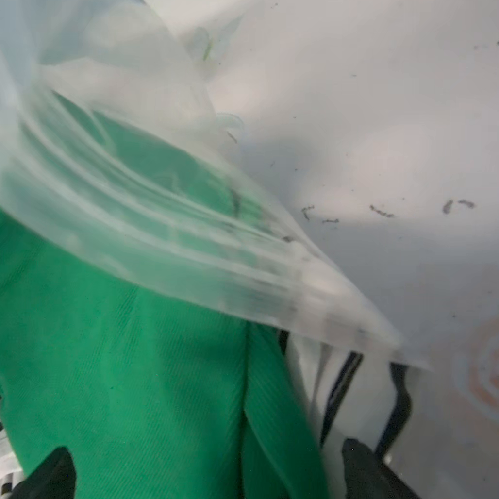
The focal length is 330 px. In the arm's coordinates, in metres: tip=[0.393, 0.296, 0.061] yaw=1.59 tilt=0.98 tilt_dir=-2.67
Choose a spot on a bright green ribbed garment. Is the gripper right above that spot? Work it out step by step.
Bright green ribbed garment: pixel (125, 375)
Where the gripper would land: (253, 446)
Gap right in the image: about -0.058 m
Gap up in the image: about 0.025 m
Image right, in the arm's axes = (cos(yaw), sin(yaw)) = (cos(1.59), sin(1.59)) = (-0.019, 1.000)
Image up, in the arm's axes = (-sin(yaw), cos(yaw)) = (-1.000, -0.019)
Move = gap right * image right + gap up * image up = -0.058 * (-0.019, 1.000) + 0.025 * (-1.000, -0.019) = (-0.024, -0.058) m
New position = tip + move = (0.393, 0.296) + (-0.024, -0.058) = (0.369, 0.238) m
Distance to move = sqrt((-0.024)^2 + (-0.058)^2) = 0.063 m
Lined up (within 0.02 m)? 0.063 >= 0.02, so no
